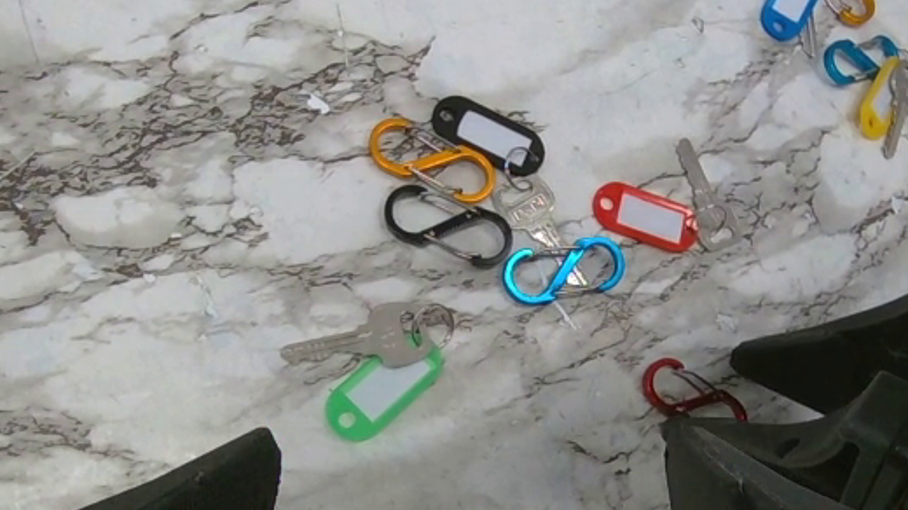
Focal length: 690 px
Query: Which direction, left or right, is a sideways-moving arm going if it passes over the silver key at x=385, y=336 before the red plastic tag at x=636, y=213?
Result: right
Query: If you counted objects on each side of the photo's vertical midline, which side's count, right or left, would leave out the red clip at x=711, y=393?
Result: left
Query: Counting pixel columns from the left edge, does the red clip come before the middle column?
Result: no
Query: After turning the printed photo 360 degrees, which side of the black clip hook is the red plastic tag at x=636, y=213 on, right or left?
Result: right
